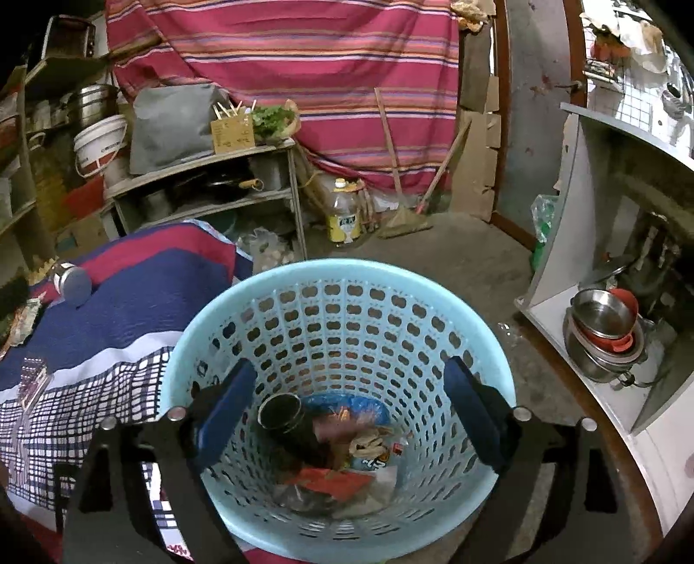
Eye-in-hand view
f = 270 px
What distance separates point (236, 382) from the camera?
9.3 centimeters from the camera.
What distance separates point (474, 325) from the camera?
19.7 centimeters from the camera.
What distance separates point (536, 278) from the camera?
63.8 centimeters from the camera.
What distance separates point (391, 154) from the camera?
130.5 centimeters from the camera.
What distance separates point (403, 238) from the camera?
134.5 centimeters from the camera.
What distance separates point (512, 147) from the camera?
114.0 centimeters from the camera.
